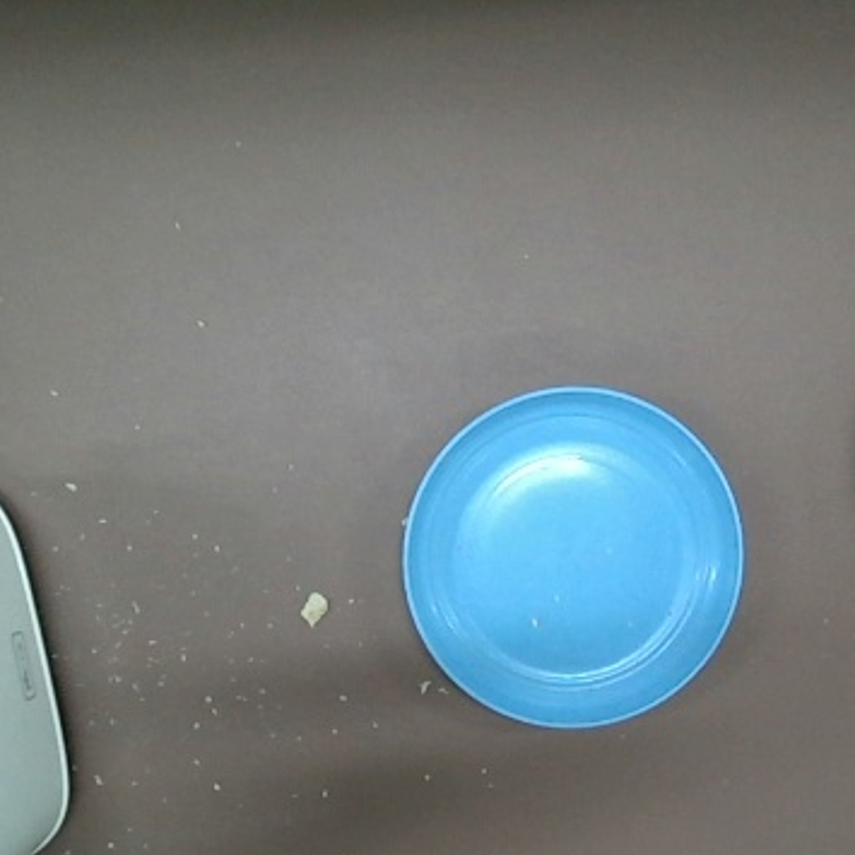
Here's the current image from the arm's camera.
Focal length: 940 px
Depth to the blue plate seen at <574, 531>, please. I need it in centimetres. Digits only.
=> 55
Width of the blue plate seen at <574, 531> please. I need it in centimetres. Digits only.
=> 20
